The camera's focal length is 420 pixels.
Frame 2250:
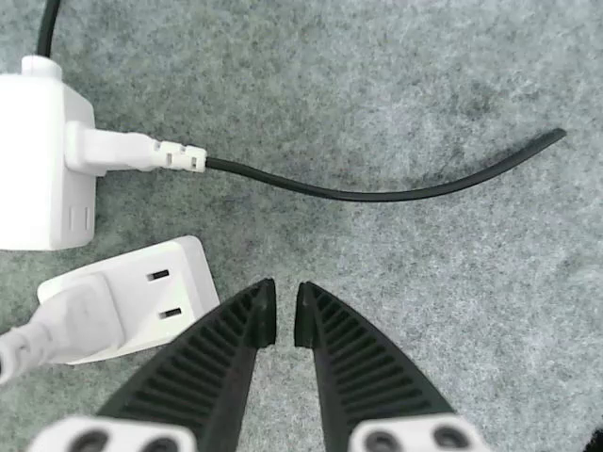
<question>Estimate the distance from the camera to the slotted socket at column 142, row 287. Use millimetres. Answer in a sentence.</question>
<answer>The camera sees the slotted socket at column 142, row 287 at a depth of 128 millimetres.</answer>
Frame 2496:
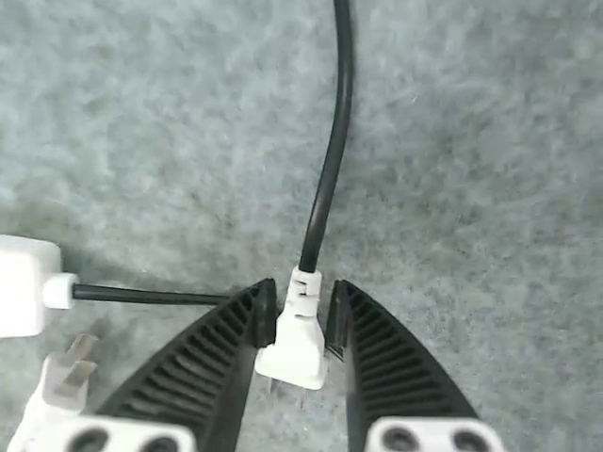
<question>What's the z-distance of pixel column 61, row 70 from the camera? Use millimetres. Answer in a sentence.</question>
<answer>Along the camera's viewing axis, pixel column 61, row 70 is 134 millimetres out.</answer>
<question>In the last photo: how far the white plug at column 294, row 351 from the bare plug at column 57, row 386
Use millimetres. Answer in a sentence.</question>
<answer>The estimated distance from the bare plug at column 57, row 386 to the white plug at column 294, row 351 is 78 millimetres.</answer>
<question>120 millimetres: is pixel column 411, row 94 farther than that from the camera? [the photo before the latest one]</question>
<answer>Yep</answer>
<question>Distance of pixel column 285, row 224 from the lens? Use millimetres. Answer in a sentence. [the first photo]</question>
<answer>By my estimate, pixel column 285, row 224 is 150 millimetres from the camera.</answer>
